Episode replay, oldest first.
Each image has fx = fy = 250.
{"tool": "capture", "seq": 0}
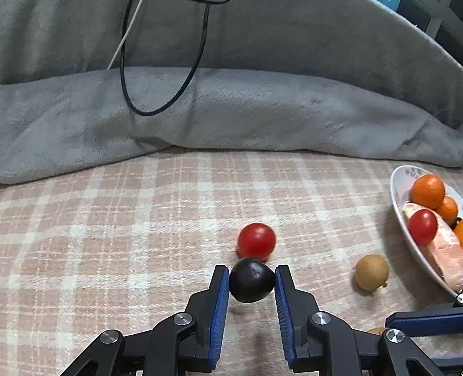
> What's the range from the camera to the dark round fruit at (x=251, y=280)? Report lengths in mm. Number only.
114
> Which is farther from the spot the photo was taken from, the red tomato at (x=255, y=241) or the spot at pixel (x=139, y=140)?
spot at pixel (x=139, y=140)
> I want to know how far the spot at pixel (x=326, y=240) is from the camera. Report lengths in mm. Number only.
182
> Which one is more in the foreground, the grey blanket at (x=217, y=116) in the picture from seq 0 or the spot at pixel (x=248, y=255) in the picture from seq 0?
spot at pixel (x=248, y=255) in the picture from seq 0
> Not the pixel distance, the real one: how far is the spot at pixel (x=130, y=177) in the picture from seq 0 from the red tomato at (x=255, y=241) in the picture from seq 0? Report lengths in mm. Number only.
121
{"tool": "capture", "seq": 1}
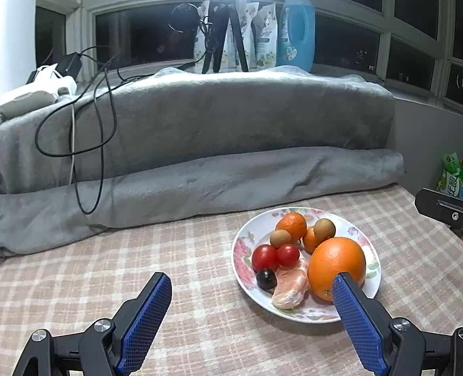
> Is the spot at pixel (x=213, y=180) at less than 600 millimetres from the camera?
Yes.
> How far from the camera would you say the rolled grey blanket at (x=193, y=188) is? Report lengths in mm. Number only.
362
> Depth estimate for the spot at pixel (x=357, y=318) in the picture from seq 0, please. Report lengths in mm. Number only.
136
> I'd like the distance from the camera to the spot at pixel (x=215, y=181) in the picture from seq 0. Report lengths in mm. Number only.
210
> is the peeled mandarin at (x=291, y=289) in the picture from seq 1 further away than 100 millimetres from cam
Yes.
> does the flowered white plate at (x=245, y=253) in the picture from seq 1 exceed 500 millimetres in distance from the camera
No.
